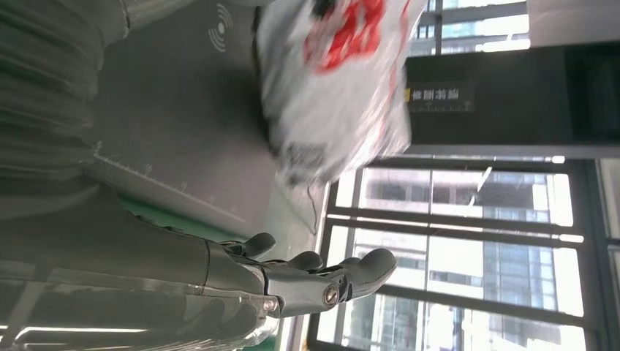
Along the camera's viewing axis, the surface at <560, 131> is 0.374m out.
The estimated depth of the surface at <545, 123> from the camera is 0.382m.
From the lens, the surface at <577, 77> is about 0.386m away.
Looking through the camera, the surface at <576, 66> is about 0.391m away.
